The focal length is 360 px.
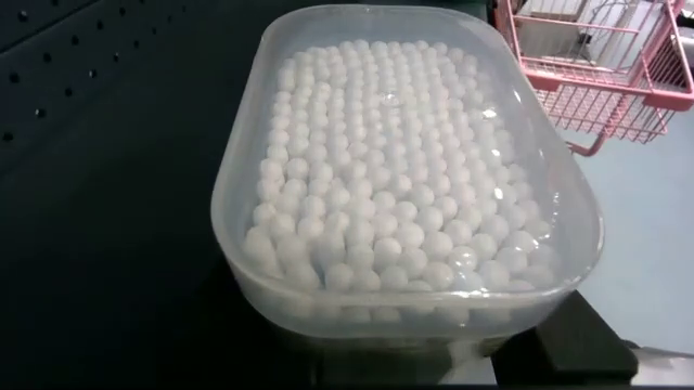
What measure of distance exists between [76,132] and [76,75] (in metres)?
0.044

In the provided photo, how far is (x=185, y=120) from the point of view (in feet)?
0.827

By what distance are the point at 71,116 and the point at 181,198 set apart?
0.120 metres

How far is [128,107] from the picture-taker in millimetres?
262

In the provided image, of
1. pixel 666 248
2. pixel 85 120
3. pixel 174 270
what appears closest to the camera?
pixel 174 270

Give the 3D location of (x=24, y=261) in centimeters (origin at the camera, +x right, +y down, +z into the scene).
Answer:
(-16.4, 3.2, 18.3)

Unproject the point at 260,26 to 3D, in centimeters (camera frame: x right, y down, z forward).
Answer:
(-8.1, -17.0, 34.6)

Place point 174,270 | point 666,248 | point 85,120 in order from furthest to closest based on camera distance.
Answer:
point 666,248
point 85,120
point 174,270

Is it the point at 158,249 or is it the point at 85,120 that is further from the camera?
the point at 85,120

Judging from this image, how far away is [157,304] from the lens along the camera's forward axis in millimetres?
171

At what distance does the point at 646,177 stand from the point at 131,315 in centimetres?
189.5

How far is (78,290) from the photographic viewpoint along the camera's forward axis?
17.5 centimetres

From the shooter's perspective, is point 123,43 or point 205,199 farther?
point 123,43

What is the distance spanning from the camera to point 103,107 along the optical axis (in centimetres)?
26.2

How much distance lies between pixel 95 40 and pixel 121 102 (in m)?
0.049

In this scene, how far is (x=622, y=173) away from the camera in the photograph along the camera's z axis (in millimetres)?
1467

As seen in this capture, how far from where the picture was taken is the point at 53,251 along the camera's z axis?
18.7cm

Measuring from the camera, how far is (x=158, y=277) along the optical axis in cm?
17.9

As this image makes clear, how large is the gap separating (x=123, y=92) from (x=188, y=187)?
0.408 ft

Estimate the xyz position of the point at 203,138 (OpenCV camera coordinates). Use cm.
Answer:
(-9.5, -4.2, 24.1)

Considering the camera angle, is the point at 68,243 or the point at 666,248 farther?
the point at 666,248

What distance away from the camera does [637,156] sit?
154.7cm

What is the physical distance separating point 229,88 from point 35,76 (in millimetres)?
119
